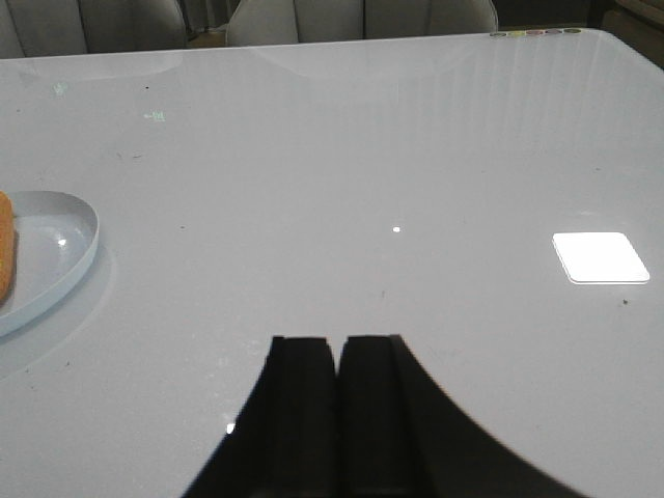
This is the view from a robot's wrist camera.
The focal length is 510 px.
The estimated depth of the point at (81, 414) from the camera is 284 mm.
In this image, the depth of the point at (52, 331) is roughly 338 mm.
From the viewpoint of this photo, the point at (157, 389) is 295 mm away.
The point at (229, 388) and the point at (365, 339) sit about 204 mm from each other.
